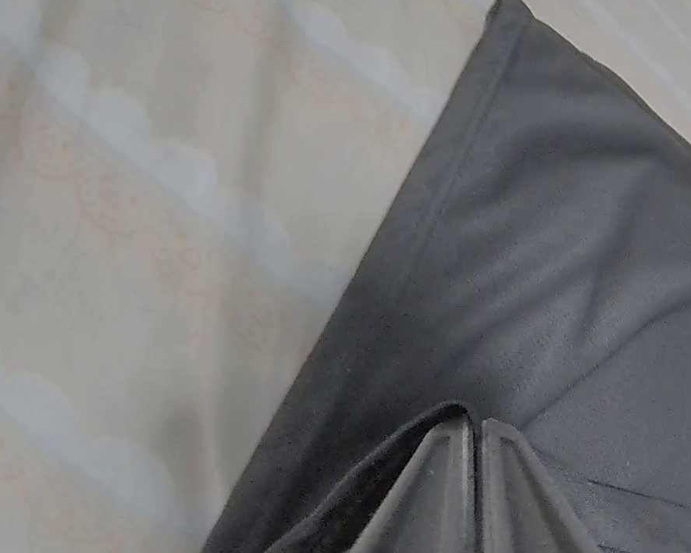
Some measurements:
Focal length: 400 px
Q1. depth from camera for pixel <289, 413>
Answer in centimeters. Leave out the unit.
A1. 11.3

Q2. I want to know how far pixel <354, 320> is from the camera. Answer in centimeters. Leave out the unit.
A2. 11.9

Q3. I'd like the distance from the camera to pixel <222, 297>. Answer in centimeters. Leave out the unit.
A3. 11.6

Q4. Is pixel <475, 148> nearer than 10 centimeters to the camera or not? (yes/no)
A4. no

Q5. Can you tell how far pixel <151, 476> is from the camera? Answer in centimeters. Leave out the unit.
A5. 10.5

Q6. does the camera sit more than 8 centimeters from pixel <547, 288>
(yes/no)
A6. yes

